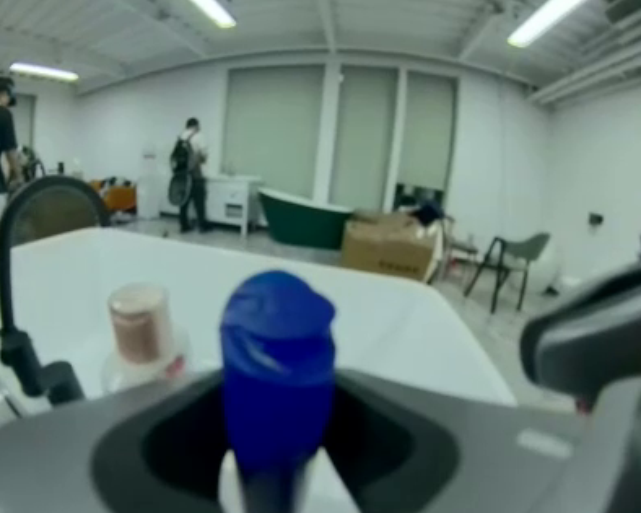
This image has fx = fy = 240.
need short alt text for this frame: Gripper camera view of a white-walled workroom
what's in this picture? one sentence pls A wide-angle gripper view of a blue object up close in front of a white surface, with people, a cardboard box, a chair and a dark green tub in the white room behind.
distance from camera to point (x=329, y=272) in m? 0.79 m
What is the distance between point (x=134, y=98) and point (x=488, y=179), measured point to point in m? 5.75 m
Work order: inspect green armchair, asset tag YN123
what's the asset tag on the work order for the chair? YN123
how far between point (x=176, y=57) and point (x=170, y=276)
(Unit: m) 4.03 m
Report the point-to-point distance between the point at (x=139, y=326) and the tub at (x=401, y=320). (Unit: m) 0.78 m
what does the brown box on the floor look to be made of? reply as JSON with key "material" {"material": "cardboard"}
